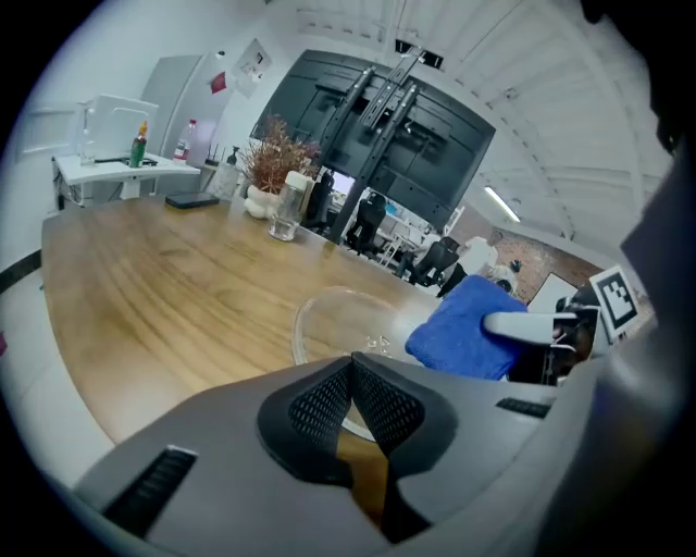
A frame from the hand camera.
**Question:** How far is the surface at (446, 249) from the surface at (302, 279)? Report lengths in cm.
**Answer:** ~230.4cm

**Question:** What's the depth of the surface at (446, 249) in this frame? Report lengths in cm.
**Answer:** ~205.6cm

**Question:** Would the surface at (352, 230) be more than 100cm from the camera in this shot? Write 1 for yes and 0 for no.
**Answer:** 1

